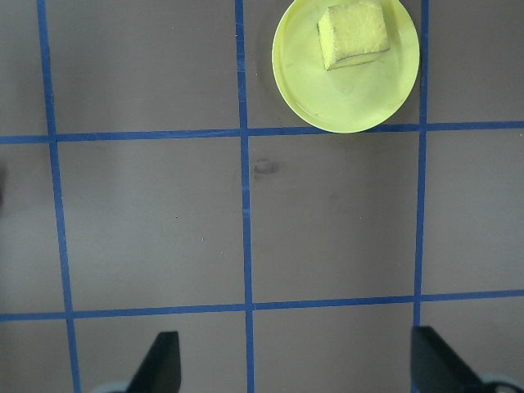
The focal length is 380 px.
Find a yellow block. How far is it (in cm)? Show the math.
Pixel: (354, 35)
Endpoints: (319, 39), (385, 26)
Size in the image = √((385 - 319)² + (39 - 26)²) = 67 px
Physical size ≈ 7.9 cm
Distance from the camera = focal length · physical size / size in the image = 380 · 7.9 / 67 = 44.8 cm
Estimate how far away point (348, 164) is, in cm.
50.9
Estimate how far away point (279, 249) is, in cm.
52.1
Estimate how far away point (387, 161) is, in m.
0.511
